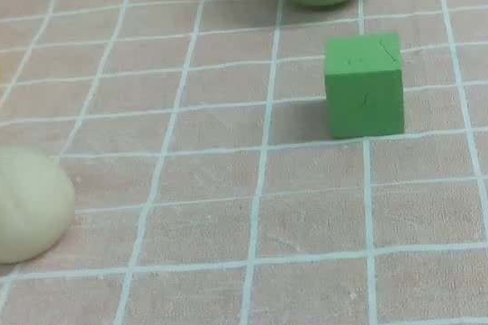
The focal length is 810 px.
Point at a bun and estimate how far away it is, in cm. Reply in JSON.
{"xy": [5, 203], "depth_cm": 32.1}
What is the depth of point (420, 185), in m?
0.35
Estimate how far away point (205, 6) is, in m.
0.49
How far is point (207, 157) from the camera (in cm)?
38.2
